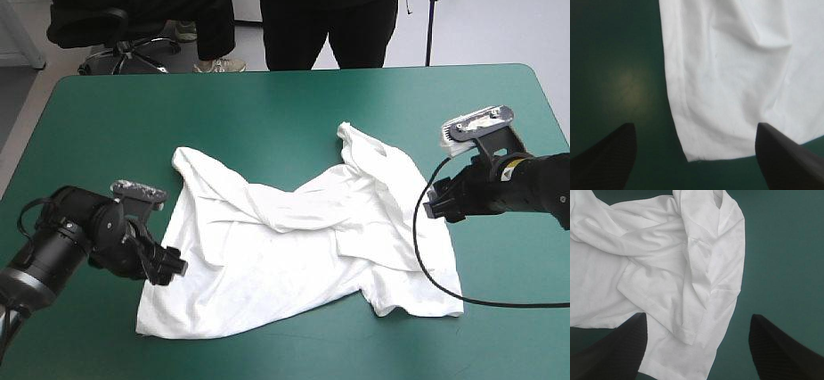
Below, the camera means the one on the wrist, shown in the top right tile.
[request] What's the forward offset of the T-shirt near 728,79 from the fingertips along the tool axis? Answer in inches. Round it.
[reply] 4 inches
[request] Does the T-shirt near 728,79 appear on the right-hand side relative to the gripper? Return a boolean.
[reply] true
